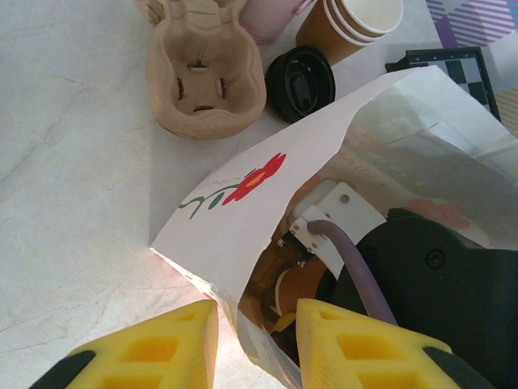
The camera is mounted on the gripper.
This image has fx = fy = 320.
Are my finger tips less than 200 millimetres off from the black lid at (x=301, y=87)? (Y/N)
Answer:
N
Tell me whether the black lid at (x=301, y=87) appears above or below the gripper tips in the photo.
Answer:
above
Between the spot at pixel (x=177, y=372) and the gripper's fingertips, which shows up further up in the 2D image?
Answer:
the gripper's fingertips
